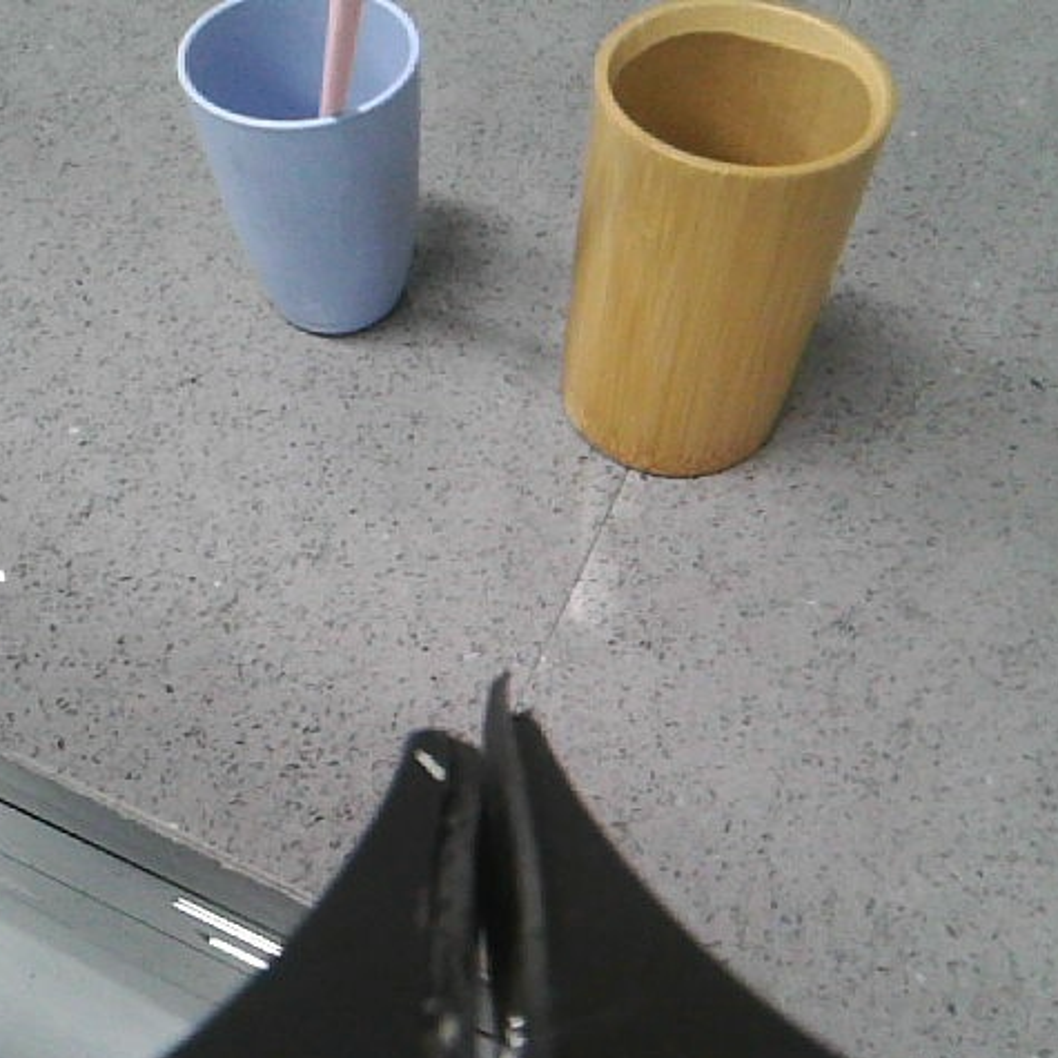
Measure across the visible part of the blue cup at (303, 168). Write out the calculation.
Physical size ≈ 7.0 cm
Opposite edges: (210, 168), (417, 168)
Size in pixels = 417 - 210 = 207 px
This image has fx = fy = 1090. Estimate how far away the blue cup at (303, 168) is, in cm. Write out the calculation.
Depth = focal length * physical size / size in pixels = 1090 * 7.0 / 207 = 36.9 cm
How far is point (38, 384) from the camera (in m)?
0.42
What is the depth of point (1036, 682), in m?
0.34
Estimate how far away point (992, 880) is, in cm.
30.8
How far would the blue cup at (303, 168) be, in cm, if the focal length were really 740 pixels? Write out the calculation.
Depth = focal length * physical size / size in pixels = 740 * 7.0 / 207 = 25.0 cm
